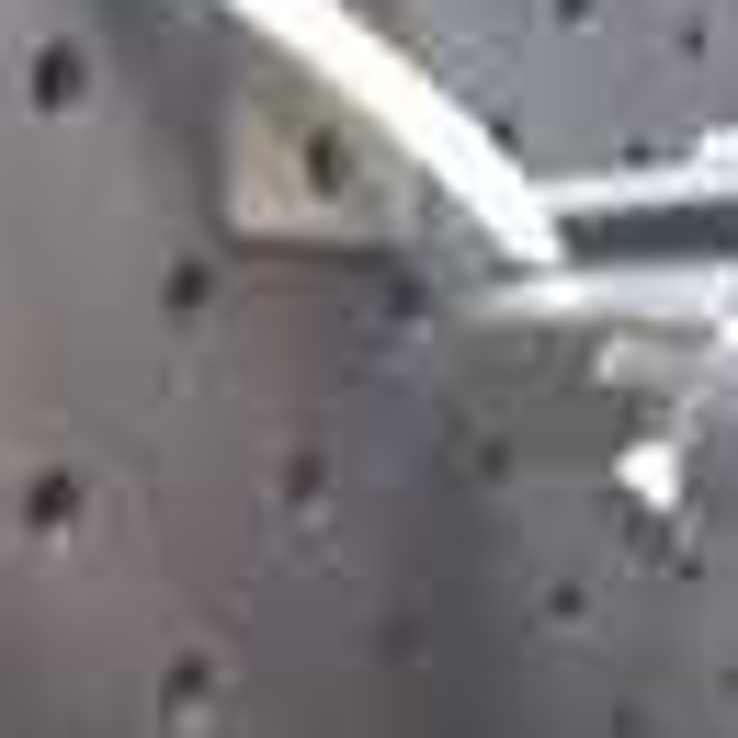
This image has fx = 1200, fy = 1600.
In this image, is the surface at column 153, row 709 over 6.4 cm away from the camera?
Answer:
yep
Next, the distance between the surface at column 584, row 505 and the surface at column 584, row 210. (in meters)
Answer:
I get 0.055 m.
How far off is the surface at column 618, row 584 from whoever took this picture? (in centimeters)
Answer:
Looks like 18.8 cm.
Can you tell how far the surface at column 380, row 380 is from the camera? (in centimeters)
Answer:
Approximately 15.3 cm.
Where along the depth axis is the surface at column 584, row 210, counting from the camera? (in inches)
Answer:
It's roughly 5.3 in from the lens.
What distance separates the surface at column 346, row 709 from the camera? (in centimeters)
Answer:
I'd estimate 15.1 cm.
